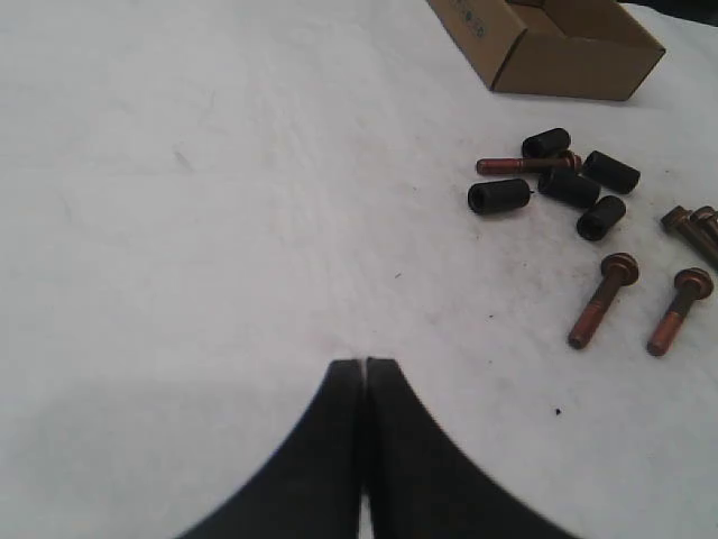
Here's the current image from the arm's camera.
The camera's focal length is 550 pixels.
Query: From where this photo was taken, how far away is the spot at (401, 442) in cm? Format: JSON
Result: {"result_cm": 8.3}
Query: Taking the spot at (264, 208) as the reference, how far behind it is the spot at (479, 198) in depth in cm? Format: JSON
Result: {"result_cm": 4.7}
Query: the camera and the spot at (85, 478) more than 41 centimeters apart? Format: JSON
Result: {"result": false}
